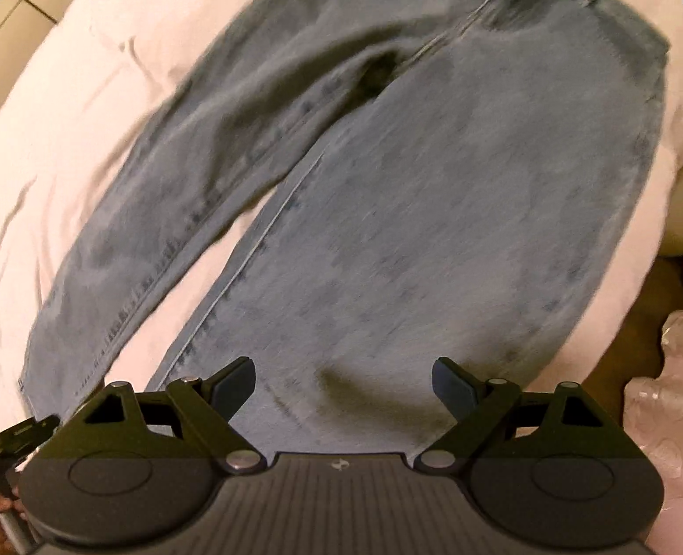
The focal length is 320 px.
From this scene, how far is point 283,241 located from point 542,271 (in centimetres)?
18.5

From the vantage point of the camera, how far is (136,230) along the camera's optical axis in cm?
27.1

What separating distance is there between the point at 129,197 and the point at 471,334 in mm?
320

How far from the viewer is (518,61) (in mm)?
215

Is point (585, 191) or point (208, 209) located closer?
point (585, 191)

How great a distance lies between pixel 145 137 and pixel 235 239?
0.200 meters

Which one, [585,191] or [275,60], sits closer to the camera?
[585,191]

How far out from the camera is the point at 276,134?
0.255m

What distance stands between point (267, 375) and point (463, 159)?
0.699 feet

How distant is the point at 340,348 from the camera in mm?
226

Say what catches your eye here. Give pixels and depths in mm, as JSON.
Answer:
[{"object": "jeans", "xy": [432, 210], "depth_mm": 223}]

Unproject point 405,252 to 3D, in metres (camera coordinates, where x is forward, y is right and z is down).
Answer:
(0.224, 0.044, -0.017)

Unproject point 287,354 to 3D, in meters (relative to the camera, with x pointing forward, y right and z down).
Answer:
(0.232, -0.039, 0.055)

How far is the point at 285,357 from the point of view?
0.232m

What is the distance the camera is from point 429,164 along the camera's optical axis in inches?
8.90

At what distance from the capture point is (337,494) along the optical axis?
4.9 centimetres

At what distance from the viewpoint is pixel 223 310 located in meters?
0.245
